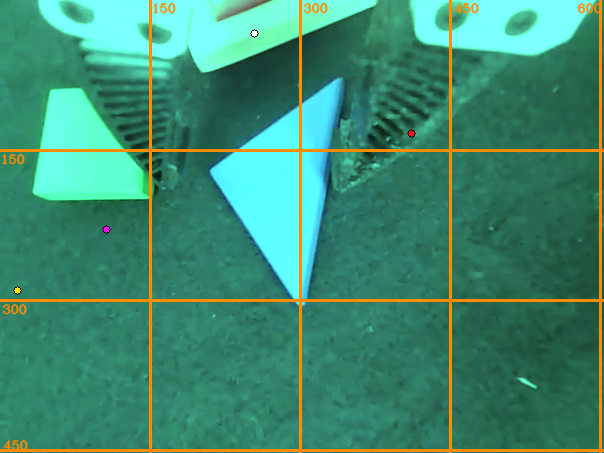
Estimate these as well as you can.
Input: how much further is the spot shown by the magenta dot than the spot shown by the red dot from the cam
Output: 3.9 cm more distance.
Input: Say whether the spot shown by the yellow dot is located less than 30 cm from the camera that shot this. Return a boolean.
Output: true
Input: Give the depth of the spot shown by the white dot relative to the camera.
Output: Somewhere near 13.7 cm.
